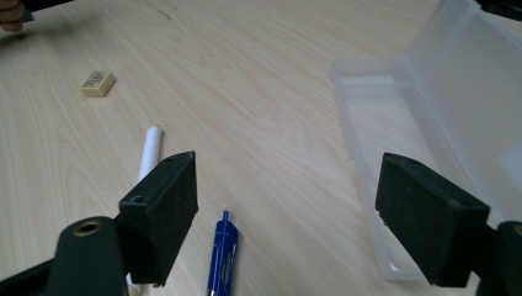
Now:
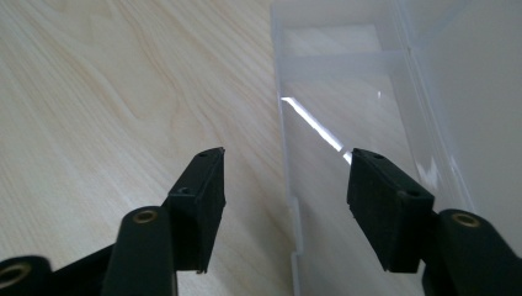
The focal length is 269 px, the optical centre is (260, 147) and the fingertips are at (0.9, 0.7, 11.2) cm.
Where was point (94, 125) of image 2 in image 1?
[228, 119]
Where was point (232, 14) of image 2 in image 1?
[305, 69]
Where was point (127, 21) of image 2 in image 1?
[242, 71]
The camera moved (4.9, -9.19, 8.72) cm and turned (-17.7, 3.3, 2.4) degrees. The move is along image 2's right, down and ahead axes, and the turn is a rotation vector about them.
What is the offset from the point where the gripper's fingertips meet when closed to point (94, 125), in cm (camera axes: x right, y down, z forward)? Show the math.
In image 1: (228, 119)
Lens distortion: small
Without the rotation = (228, 119) rotated by (17.7, -3.3, -2.4) degrees = (205, 30)
Disparity in x = 205 - 94 = 111 px
Pixels from centre = 205 - 260 = -55 px
Depth = (focal length * move right - pixels from centre * move ahead) / disparity = (269 * 4.9 - (-55) * 8.72) / 111 = (1318.1 - (-479.6)) / 111 = 1797.7 / 111 = 16.2 cm
Right of the camera = (x - centre x) * depth / focal length = (94 - 260) * 16.2 / 269 = -10.0 cm
Down from the camera = (y - centre y) * depth / focal length = (125 - 147) * 16.2 / 269 = -1.3 cm
From the fingertips = (right, down, depth) - fingertips = (-10.0, -1.3, 16.2) - (0.9, 0.7, 11.2) = (-10.9, -2.0, 5.0) cm
Between the fingers? no
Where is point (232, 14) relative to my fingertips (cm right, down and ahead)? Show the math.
In image 1: (305, 69)
Lens distortion: small
Without the rotation = (305, 69) rotated by (17.7, -3.3, -2.4) degrees = (289, -34)
Disparity in x = 289 - 232 = 57 px
Pixels from centre = 289 - 260 = 29 px
Depth = (focal length * move right - pixels from centre * move ahead) / disparity = (269 * 4.9 - 29 * 8.72) / 57 = (1318.1 - 252.88) / 57 = 1065.22 / 57 = 18.7 cm
Right of the camera = (x - centre x) * depth / focal length = (232 - 260) * 18.7 / 269 = -1.9 cm
Down from the camera = (y - centre y) * depth / focal length = (14 - 147) * 18.7 / 269 = -9.2 cm
From the fingertips = (right, down, depth) - fingertips = (-1.9, -9.2, 18.7) - (0.9, 0.7, 11.2) = (-2.8, -9.9, 7.5) cm
Between the fingers? no
